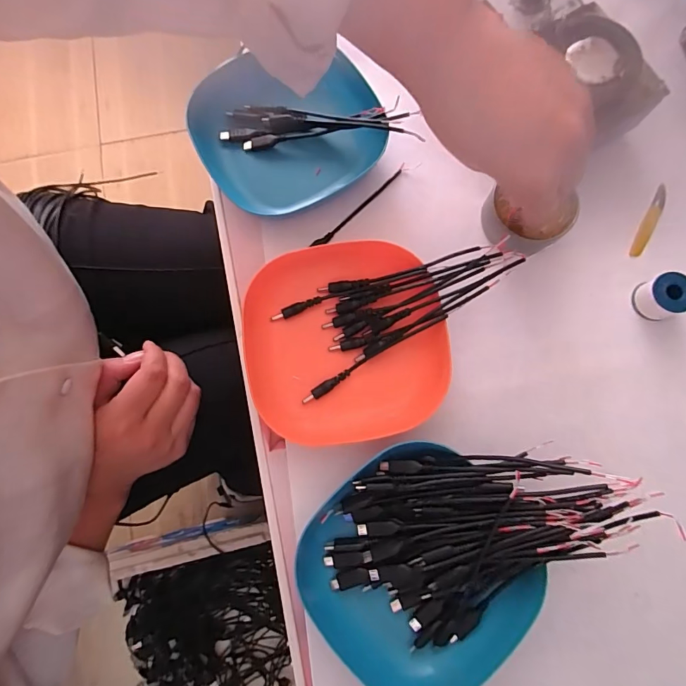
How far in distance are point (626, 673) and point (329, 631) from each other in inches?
7.81

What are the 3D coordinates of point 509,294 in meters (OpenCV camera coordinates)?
(0.127, -0.037, 0.322)

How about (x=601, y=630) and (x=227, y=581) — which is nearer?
(x=601, y=630)

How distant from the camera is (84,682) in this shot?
0.734 meters

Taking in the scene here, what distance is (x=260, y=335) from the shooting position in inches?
12.58

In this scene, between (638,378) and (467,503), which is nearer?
(467,503)

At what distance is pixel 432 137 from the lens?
32.8 centimetres

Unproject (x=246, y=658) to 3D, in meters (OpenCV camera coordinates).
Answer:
(-0.164, 0.534, 0.714)

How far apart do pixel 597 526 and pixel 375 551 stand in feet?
0.446

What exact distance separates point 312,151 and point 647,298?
289 mm

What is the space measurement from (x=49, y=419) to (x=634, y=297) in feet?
1.366

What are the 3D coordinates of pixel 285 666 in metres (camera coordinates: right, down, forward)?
(-0.096, 0.543, 0.707)

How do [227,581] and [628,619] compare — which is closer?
[628,619]

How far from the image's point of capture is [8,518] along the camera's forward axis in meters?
0.232

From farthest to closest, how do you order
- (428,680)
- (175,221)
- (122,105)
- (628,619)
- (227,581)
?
(122,105) → (227,581) → (175,221) → (628,619) → (428,680)

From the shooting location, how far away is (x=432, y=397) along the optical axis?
0.288 m

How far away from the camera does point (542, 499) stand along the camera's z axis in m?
0.257

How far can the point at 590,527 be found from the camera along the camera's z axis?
0.824ft

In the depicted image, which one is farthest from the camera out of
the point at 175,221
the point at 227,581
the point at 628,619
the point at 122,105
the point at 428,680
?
the point at 122,105

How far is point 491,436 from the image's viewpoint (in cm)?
30.4

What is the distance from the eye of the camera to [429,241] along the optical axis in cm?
34.3

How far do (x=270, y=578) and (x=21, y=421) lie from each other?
0.559 metres

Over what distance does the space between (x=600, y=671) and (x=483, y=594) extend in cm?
9.6
